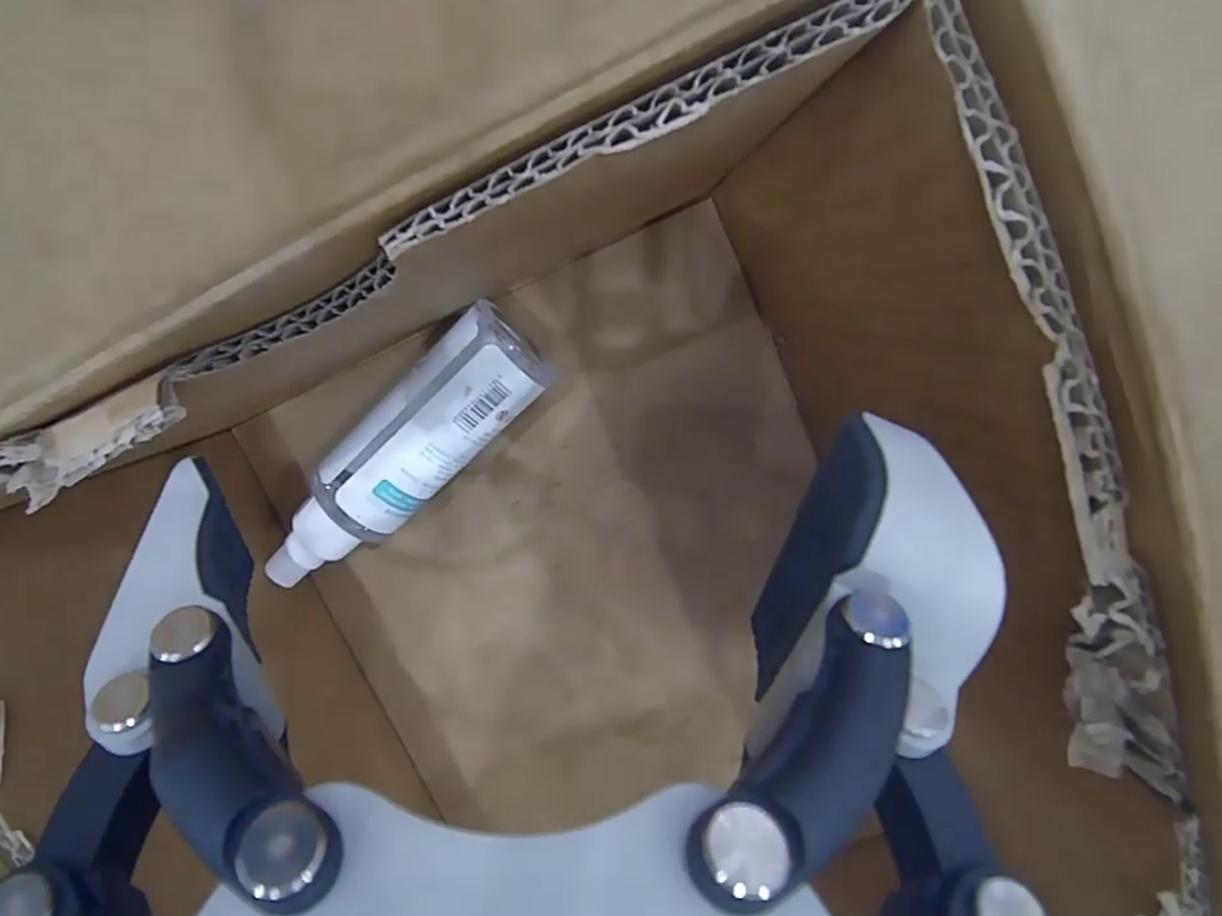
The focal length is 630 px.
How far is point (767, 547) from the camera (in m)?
0.25
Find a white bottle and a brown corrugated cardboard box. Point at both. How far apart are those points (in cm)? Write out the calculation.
White bottle: pixel (479, 376), depth ≈ 20.8 cm
Brown corrugated cardboard box: pixel (164, 69), depth ≈ 7.4 cm
Gap in the image plane ≈ 4.2 cm
Depth gap = 20.8 - 7.4 = 13.4 cm
Distance = √(gap in the image plane² + depth gap²) = √(4.2² + 13.4²) = 14.0 cm
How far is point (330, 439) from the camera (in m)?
0.26
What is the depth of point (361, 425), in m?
0.22
